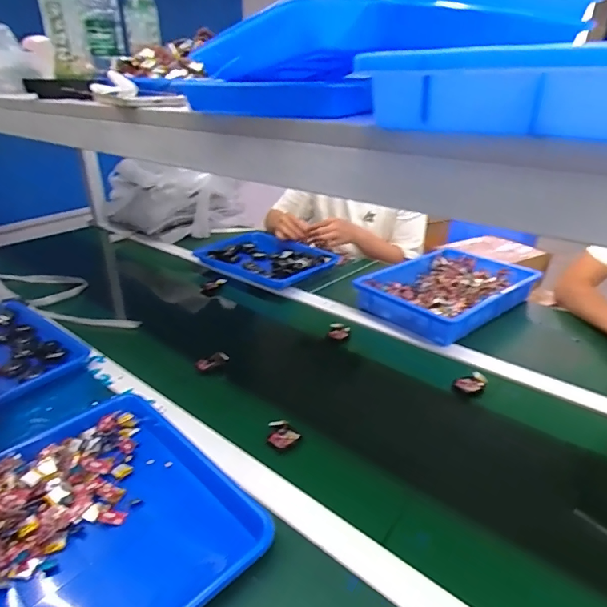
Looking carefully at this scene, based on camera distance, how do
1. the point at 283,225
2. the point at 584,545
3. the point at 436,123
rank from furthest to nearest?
the point at 283,225
the point at 584,545
the point at 436,123

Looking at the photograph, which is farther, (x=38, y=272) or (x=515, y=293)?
(x=38, y=272)

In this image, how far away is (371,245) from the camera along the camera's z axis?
3.936 feet

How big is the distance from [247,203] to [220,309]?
14.24 inches

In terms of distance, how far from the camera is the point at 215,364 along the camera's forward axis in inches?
29.89

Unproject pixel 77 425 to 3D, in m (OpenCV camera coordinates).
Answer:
(-0.302, 0.163, 0.604)

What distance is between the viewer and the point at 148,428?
2.049ft

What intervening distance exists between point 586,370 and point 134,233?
118.8 cm

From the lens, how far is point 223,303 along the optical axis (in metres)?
1.481

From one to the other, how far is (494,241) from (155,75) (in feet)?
7.296

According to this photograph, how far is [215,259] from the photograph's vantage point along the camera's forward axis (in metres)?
1.141

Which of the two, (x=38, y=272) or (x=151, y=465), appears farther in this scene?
(x=38, y=272)

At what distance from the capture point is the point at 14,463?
1.797ft

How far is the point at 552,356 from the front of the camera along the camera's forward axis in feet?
2.792

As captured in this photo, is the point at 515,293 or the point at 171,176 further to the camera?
the point at 171,176

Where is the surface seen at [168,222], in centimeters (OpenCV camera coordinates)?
(-39.2, -23.6, 131.1)

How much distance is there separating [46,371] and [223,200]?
0.808m

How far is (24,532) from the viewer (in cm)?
47.1

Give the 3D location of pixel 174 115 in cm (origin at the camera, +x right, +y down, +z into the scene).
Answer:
(-12.5, -18.2, 43.7)

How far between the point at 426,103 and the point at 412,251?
3.248 feet

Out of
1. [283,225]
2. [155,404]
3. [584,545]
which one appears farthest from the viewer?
[283,225]

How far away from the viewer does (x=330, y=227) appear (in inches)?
45.40

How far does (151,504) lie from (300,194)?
39.52 inches
